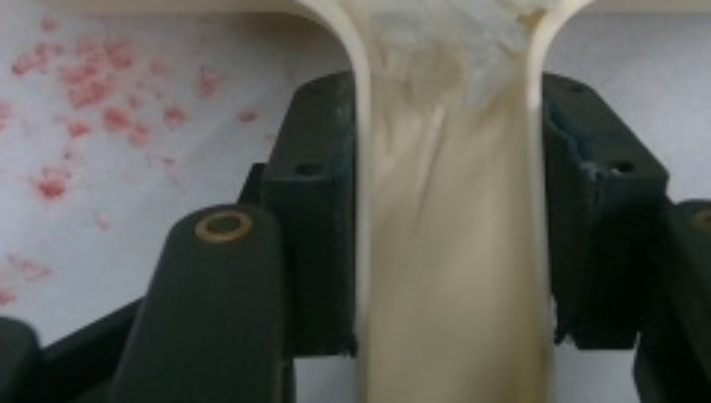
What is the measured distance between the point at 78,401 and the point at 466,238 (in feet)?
0.183

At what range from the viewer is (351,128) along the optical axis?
3.31 inches

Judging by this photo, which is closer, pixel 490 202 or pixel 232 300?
pixel 232 300

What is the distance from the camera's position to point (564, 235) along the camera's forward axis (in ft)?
0.264

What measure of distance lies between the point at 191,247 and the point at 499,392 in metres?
0.050

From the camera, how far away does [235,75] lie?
4.57 inches

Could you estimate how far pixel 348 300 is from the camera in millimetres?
80

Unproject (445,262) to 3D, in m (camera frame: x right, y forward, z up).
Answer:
(0.014, 0.097, -0.009)

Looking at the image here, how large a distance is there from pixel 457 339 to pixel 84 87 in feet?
0.258

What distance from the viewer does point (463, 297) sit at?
0.096 meters

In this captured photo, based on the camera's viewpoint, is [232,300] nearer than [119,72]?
Yes

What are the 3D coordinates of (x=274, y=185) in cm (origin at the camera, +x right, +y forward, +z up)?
(-0.9, 7.3, 0.2)

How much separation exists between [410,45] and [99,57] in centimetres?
6.0

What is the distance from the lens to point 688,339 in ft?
0.204

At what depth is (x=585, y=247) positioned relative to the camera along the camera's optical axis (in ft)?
0.242

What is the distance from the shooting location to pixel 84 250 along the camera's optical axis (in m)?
0.120

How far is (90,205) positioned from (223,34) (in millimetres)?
39

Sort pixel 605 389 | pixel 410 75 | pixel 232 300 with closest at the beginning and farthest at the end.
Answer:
pixel 232 300 < pixel 410 75 < pixel 605 389

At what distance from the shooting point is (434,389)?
93mm

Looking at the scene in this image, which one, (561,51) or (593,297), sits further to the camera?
(561,51)

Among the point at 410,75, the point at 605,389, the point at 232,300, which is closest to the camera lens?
the point at 232,300

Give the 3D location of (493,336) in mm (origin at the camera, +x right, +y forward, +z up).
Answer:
(20, 94, -20)
